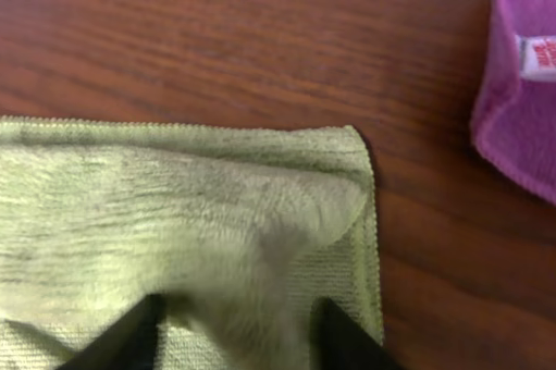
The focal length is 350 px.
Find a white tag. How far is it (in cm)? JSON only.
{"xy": [548, 52], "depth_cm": 12.7}
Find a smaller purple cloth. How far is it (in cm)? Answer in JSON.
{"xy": [531, 113], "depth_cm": 12.8}
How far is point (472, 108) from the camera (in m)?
0.147
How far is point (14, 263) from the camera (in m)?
0.137
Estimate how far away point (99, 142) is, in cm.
15.8
